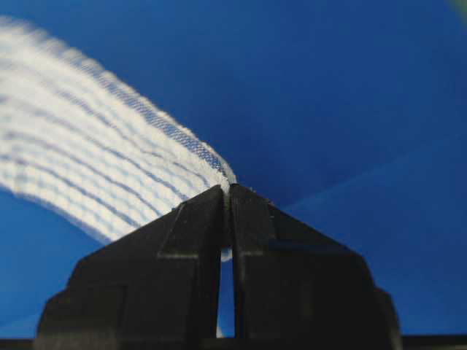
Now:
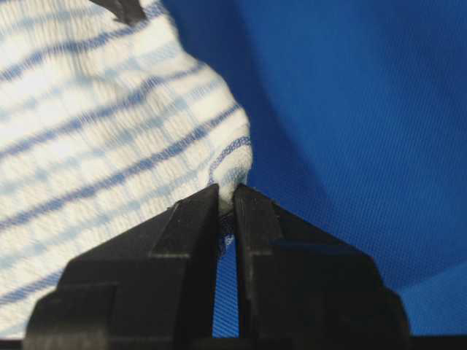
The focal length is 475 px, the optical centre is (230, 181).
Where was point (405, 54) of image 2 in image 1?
[400, 24]
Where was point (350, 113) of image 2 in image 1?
[368, 58]
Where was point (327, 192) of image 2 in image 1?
[358, 101]
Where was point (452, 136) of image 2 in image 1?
[436, 65]
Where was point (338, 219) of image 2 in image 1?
[366, 115]
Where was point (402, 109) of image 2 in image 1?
[401, 53]
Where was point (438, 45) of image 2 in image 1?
[421, 17]
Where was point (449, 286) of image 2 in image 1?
[442, 147]
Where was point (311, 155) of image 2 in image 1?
[346, 83]
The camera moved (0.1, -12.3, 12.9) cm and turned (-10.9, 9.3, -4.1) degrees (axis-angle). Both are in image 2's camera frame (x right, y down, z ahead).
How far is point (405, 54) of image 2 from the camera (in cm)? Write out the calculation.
In image 1: (400, 24)
Lens distortion: small
With the camera's turn undone = (400, 24) rotated by (10.9, -9.3, 4.1) degrees = (341, -63)
Parallax in y = -63 - 54 = -117 px
Pixels from centre = -63 - 181 = -244 px
Depth = (focal length · move down - pixels from centre · move ahead) / parallax = (475 · (-12.3) - (-244) · 12.9) / (-117) = (-5842.5 - (-3147.6)) / (-117) = -2694.9 / (-117) = 23.0 cm
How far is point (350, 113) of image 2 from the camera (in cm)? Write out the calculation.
In image 1: (368, 58)
Lens distortion: small
With the camera's turn undone = (368, 58) rotated by (10.9, -9.3, 4.1) degrees = (306, -30)
Parallax in y = -30 - 113 = -143 px
Pixels from centre = -30 - 181 = -211 px
Depth = (focal length · move down - pixels from centre · move ahead) / parallax = (475 · (-12.3) - (-211) · 12.9) / (-143) = (-5842.5 - (-2721.9)) / (-143) = -3120.6 / (-143) = 21.8 cm
